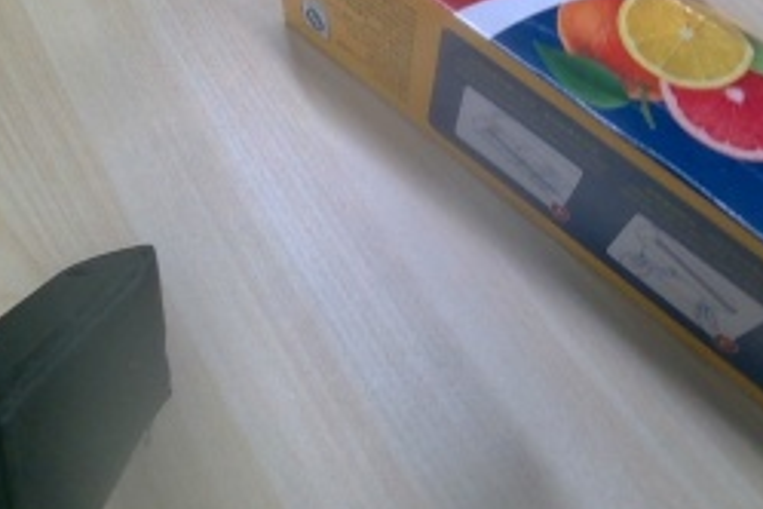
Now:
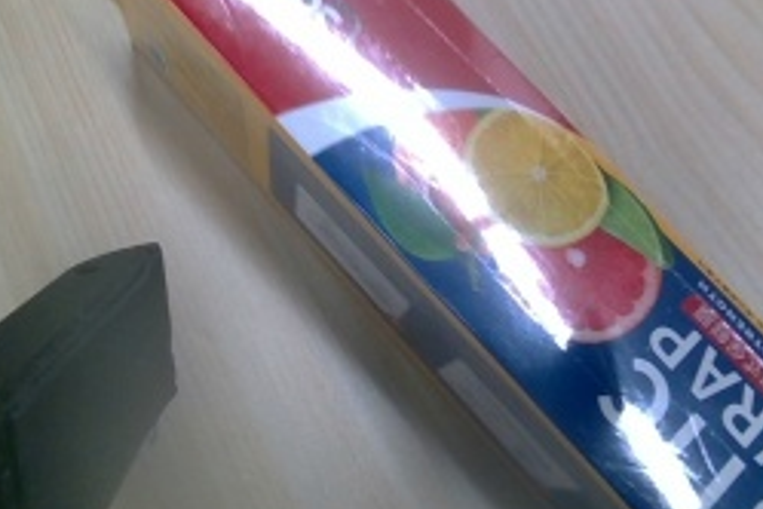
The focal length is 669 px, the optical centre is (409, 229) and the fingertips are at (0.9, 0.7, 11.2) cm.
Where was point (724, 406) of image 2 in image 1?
out of view
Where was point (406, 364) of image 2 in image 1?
[574, 262]
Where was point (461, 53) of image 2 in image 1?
out of view
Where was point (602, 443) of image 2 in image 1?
out of view
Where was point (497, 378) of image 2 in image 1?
[682, 207]
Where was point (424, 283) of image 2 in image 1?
[606, 128]
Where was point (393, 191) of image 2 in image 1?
[565, 58]
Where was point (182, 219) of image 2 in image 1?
[352, 159]
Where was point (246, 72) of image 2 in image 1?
out of view
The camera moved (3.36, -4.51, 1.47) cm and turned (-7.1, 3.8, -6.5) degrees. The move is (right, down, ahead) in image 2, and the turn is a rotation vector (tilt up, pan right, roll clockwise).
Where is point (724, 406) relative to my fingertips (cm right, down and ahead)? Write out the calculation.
In image 1: out of view, so can't triangulate
Depth by eye ≈ 12.7 cm
Right of the camera = (x - centre x) × depth / focal length = (724 - 409) × 12.7 / 669 = 6.0 cm
Down from the camera = (y - centre y) × depth / focal length = (406 - 229) × 12.7 / 669 = 3.4 cm
Offset = (right, down, depth) - fingertips = (6.0, 3.4, 12.7) - (0.9, 0.7, 11.2) = (5.1, 2.7, 1.5) cm
Between the fingers? no
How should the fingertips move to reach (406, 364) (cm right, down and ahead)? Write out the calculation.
In image 1: (574, 262)
Lens distortion: small
Without the rotation = (574, 262) rotated by (7.1, -3.8, 6.5) degrees = (528, 195)
Disparity in y = 195 - 364 = -169 px
Pixels from centre = 195 - 229 = -34 px
Depth = (focal length × move down - pixels from centre × move ahead) / disparity = (669 × (-4.51) - (-34) × 1.47) / (-169) = (-3017.19 - (-49.98)) / (-169) = -2967.21 / (-169) = 17.6 cm
Right of the camera = (x - centre x) × depth / focal length = (406 - 409) × 17.6 / 669 = -0.1 cm
Down from the camera = (y - centre y) × depth / focal length = (364 - 229) × 17.6 / 669 = 3.6 cm
Offset = (right, down, depth) - fingertips = (-0.1, 3.6, 17.6) - (0.9, 0.7, 11.2) = (-1.0, 2.9, 6.4) cm
Between the fingers? no
